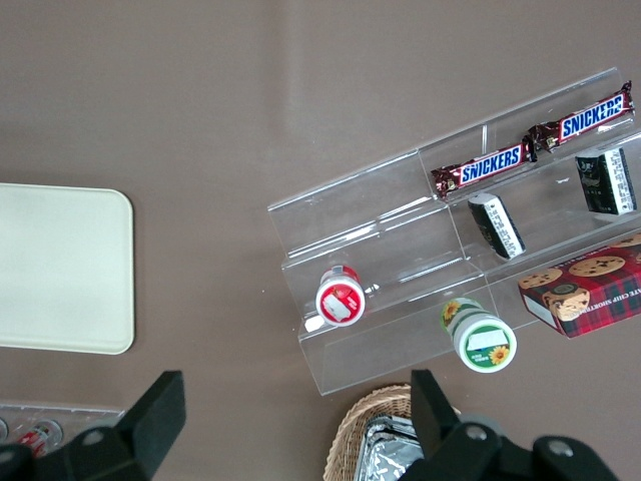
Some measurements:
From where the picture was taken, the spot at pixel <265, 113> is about 0.562m away.
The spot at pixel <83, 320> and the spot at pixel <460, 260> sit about 0.580m from each other.
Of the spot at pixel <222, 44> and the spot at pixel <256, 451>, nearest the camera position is the spot at pixel <222, 44>.
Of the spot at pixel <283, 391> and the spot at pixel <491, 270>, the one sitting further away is the spot at pixel <283, 391>.
